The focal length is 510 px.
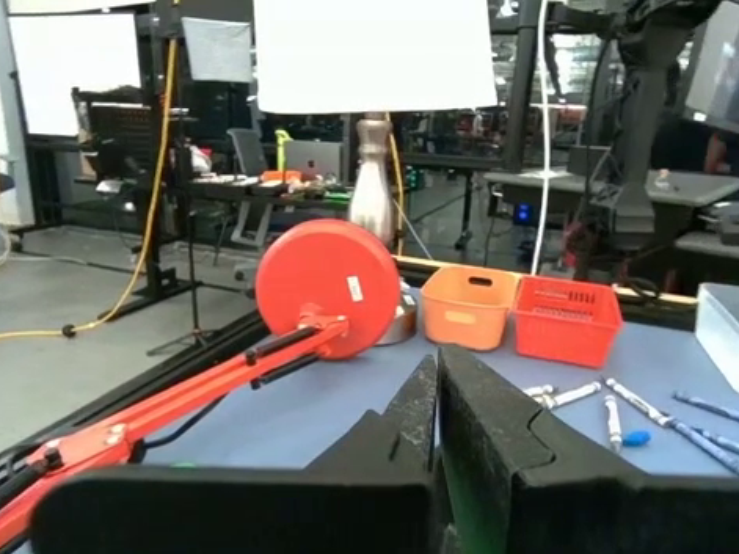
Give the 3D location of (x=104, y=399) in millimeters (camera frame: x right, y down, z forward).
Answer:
(-223, 103, 427)

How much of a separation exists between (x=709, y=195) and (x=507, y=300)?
65.1cm

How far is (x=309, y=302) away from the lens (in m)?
0.518

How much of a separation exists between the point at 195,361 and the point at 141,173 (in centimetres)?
199.9

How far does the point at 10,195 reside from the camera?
3.775m

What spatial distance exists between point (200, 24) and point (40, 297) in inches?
70.03

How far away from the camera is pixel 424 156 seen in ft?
10.289

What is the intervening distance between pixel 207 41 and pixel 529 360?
9.520 ft

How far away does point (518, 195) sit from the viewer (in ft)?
3.744

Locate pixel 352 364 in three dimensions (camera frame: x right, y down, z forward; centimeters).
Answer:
(-1.8, 9.3, 53.7)

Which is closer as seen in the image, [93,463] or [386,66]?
[93,463]

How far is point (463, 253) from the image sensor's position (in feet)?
10.405

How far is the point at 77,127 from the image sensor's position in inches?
88.00

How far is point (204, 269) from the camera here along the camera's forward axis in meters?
3.330

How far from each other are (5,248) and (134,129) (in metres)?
2.162

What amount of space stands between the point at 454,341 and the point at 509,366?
6.8cm

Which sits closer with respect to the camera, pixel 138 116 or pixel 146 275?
pixel 138 116

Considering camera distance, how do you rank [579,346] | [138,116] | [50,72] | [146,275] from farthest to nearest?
1. [50,72]
2. [146,275]
3. [138,116]
4. [579,346]

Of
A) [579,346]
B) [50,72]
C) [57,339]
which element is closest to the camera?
[579,346]

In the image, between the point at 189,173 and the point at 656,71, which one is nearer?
the point at 656,71

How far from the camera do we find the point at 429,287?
62.3 cm

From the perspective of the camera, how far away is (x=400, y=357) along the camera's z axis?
0.557m

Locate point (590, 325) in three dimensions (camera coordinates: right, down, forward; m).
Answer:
(0.235, 0.052, 0.532)
